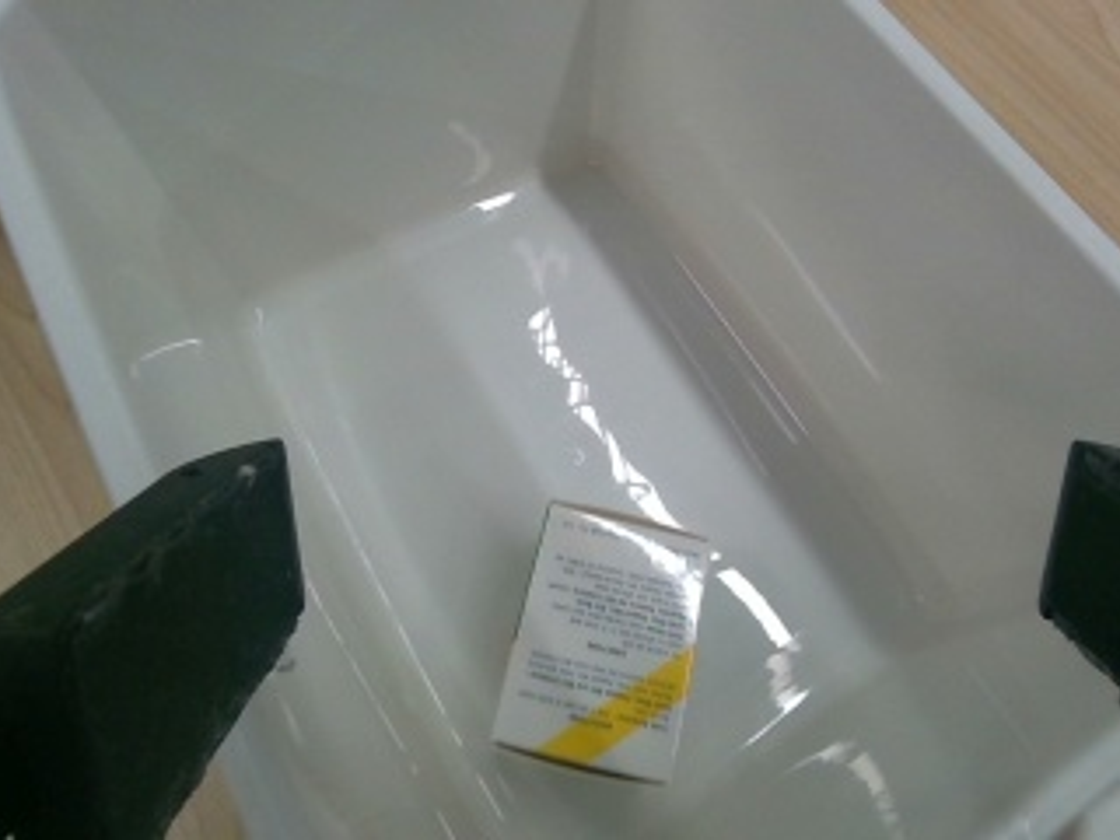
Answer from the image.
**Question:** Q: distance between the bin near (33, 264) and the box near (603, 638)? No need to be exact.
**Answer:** Estimated: 6 inches.

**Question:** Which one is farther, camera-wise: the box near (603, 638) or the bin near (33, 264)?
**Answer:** The box is deeper.

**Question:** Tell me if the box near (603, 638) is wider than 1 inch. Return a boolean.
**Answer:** true

